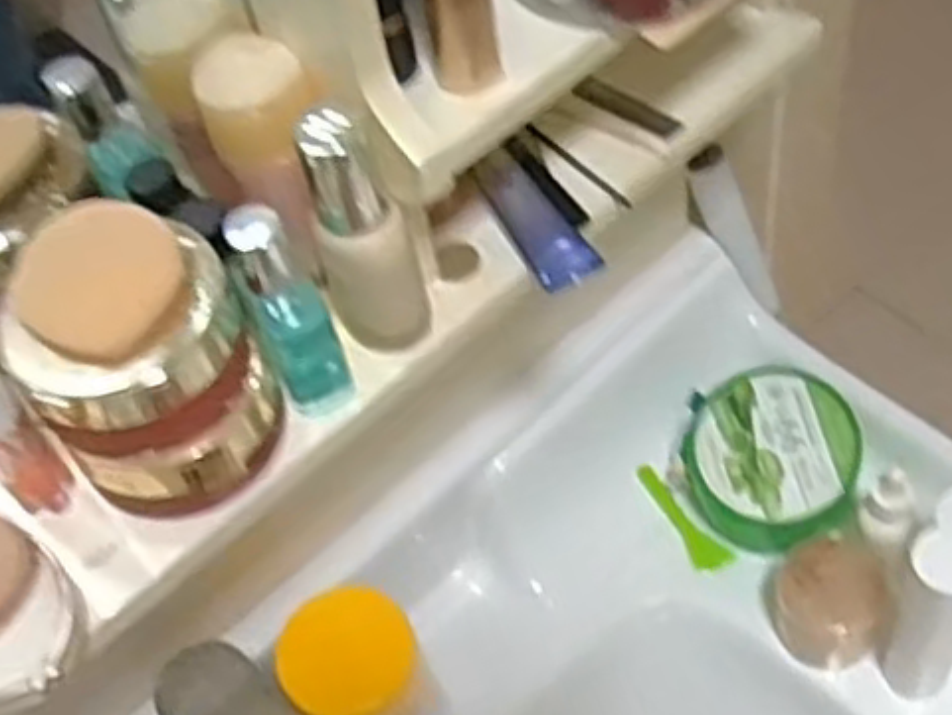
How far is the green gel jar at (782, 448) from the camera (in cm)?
75.8
